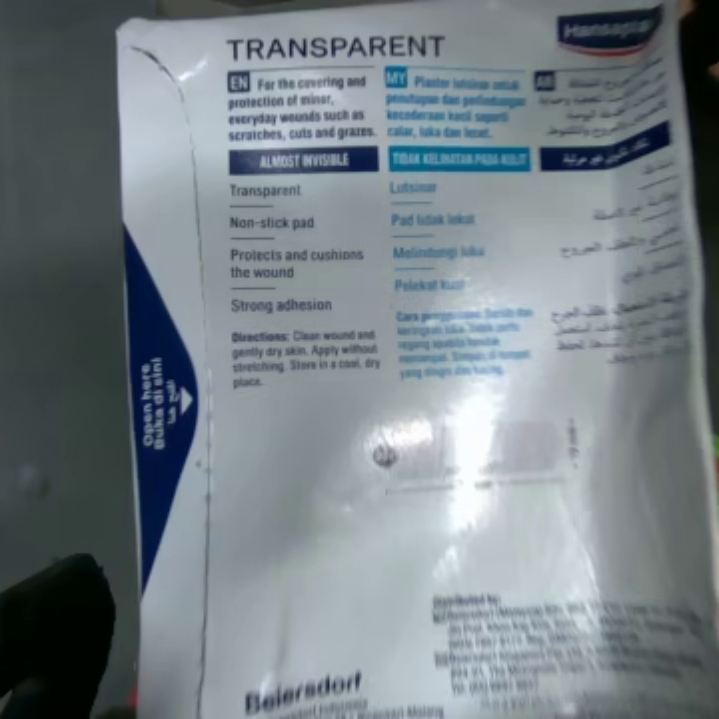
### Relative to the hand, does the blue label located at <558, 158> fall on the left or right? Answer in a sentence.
The blue label located at <558, 158> is positioned to the gripper's right.

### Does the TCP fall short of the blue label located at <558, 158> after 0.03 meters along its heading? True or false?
False

